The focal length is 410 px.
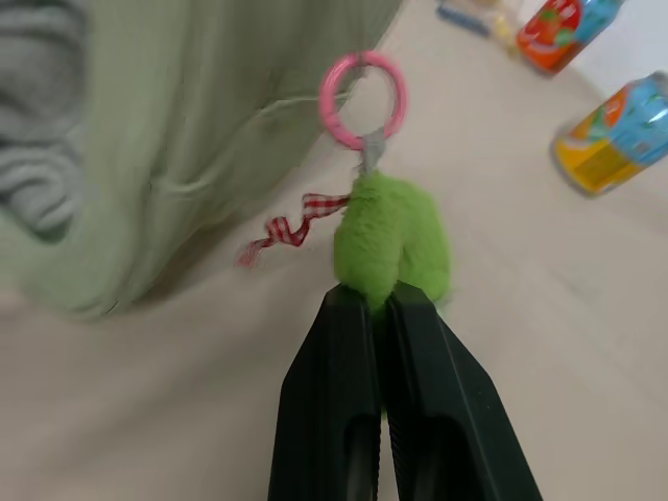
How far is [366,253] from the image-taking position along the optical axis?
0.082m

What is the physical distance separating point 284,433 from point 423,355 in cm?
2.5

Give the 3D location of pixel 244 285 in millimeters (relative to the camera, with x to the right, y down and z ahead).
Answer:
(-36, 14, 175)

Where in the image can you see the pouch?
(210, 125)

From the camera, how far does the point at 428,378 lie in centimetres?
6.4

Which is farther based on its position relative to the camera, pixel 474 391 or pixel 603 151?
pixel 603 151

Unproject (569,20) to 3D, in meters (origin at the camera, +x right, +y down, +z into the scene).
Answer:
(0.239, -0.230, 0.406)

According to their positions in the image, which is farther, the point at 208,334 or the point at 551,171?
the point at 551,171

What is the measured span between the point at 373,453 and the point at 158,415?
4.06 inches

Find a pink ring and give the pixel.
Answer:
(362, 99)

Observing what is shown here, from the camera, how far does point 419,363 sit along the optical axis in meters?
0.066

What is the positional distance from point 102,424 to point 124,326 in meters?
0.033

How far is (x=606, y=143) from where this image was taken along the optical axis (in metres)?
0.320

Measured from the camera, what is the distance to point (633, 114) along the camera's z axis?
0.999 ft

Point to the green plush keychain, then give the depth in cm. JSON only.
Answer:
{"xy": [391, 223], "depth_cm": 8.8}

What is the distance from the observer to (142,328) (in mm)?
150

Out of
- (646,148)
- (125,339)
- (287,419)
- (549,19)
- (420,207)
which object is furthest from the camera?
(549,19)

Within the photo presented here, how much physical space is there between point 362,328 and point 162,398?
102 millimetres

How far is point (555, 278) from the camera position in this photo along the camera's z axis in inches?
11.06

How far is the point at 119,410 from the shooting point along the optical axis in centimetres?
13.6
